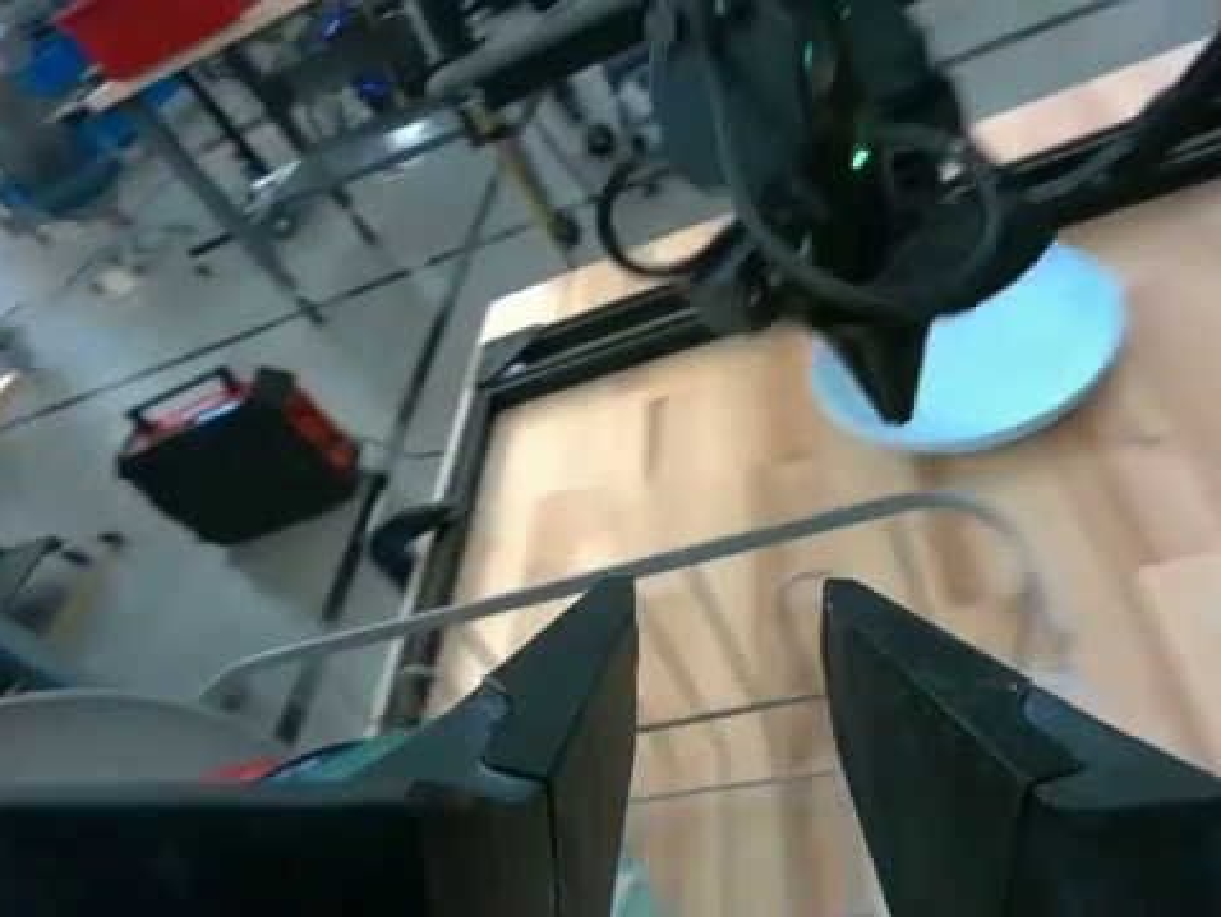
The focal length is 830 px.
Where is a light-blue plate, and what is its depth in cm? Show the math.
Position in the image: (1020, 356)
Opposite edges: (834, 423), (1123, 307)
Span in pixels = sqrt((1123 - 834)^2 + (423 - 307)^2) = 311 px
Actual span ≈ 17.6 cm
Distance = focal length * actual span / span in pixels = 830 * 17.6 / 311 = 47.0 cm
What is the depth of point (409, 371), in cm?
261.9
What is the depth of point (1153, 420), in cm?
43.7
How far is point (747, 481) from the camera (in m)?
0.530
